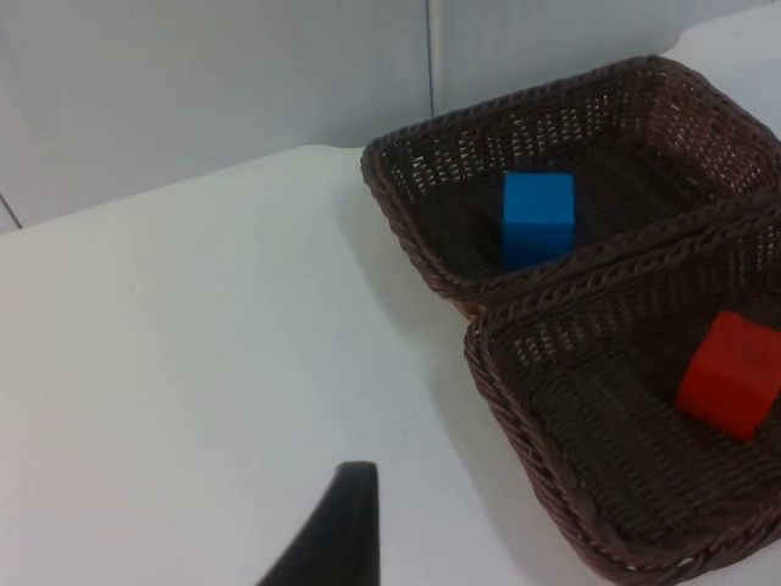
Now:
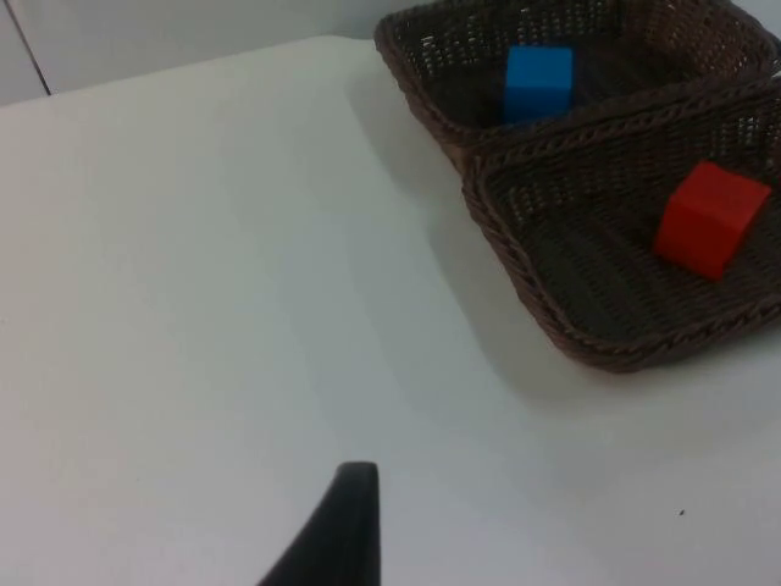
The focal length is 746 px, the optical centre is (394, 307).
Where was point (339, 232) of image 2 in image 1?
[334, 386]
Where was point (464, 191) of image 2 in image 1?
[467, 354]
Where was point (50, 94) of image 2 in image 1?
[19, 227]
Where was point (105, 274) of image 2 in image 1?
[84, 451]
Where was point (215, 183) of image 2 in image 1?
[199, 331]
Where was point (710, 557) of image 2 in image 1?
out of view
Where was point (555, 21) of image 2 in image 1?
[551, 129]
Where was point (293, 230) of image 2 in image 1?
[285, 385]
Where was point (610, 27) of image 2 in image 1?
[610, 129]
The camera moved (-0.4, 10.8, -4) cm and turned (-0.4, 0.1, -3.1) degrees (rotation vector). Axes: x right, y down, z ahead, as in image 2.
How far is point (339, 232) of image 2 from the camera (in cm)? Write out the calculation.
In image 1: (334, 386)
Lens distortion: small
Without the rotation = (334, 386) rotated by (0.4, -0.1, 3.1) degrees = (329, 377)
Shift in y = 377 - 232 = 145 px
Pixels from centre = 377 - 307 = 70 px
Depth = (focal length * move down - pixels from centre * move ahead) / shift = (746 * 10.8 - 70 * (-4)) / 145 = (8056.8 - (-280)) / 145 = 8336.8 / 145 = 57.5 cm
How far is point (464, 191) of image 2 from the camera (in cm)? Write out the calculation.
In image 1: (467, 354)
Lens distortion: small
Without the rotation = (467, 354) rotated by (0.4, -0.1, 3.1) degrees = (463, 353)
Shift in y = 353 - 191 = 162 px
Pixels from centre = 353 - 307 = 46 px
Depth = (focal length * move down - pixels from centre * move ahead) / shift = (746 * 10.8 - 46 * (-4)) / 162 = (8056.8 - (-184)) / 162 = 8240.8 / 162 = 50.9 cm
